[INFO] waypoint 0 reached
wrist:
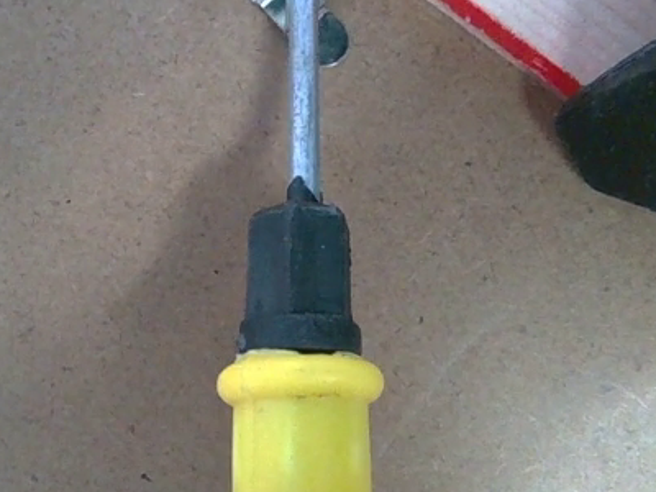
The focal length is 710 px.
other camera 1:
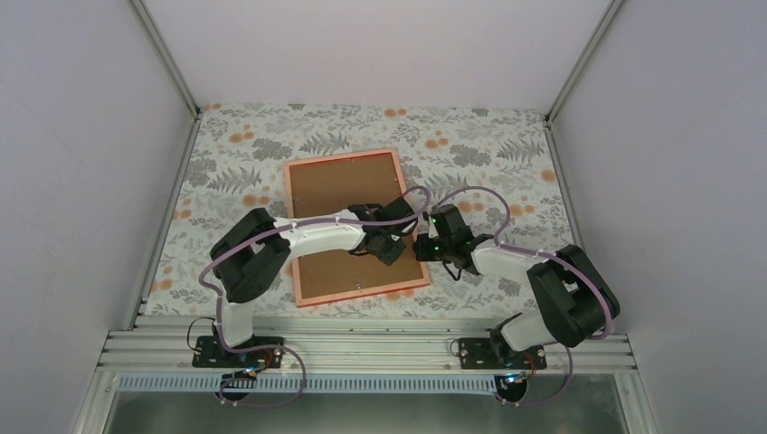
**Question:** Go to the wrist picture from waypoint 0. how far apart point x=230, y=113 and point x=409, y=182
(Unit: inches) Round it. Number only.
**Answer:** 1

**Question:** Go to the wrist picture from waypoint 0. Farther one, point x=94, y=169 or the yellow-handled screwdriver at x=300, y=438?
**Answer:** point x=94, y=169

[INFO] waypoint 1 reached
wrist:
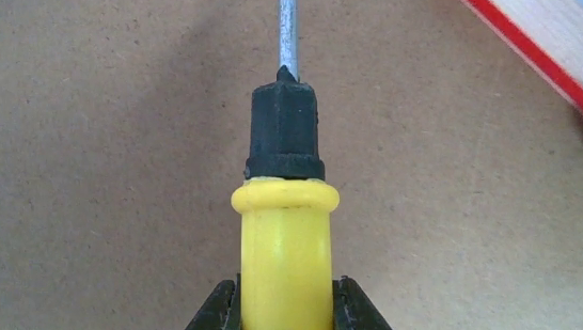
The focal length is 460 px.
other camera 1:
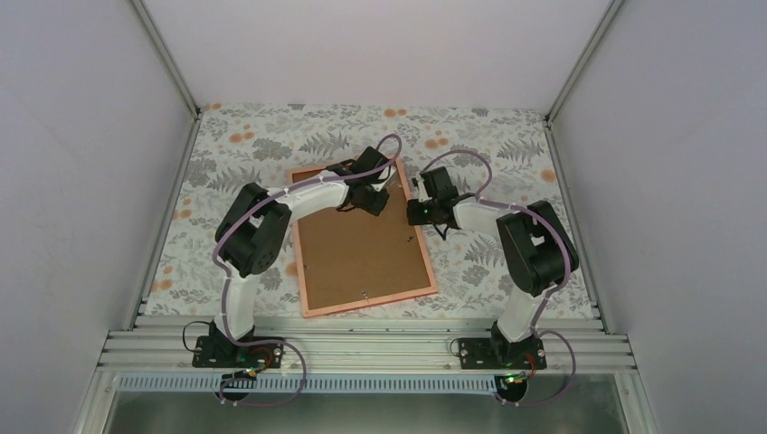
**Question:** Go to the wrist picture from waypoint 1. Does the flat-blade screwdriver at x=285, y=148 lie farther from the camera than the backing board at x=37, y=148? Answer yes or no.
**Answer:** No

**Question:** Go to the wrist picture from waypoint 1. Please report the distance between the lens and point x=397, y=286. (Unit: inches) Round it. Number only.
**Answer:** 5

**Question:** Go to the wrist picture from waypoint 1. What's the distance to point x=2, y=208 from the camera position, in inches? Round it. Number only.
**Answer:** 5

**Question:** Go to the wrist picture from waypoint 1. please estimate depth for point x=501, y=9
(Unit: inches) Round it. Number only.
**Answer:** 5

